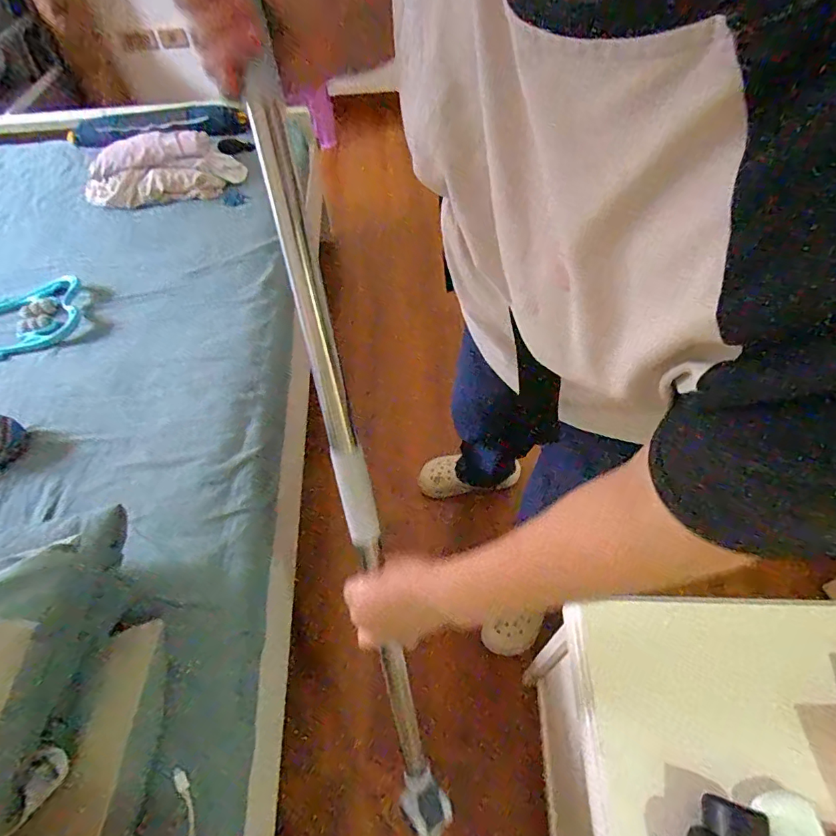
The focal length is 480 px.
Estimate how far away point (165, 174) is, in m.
1.246
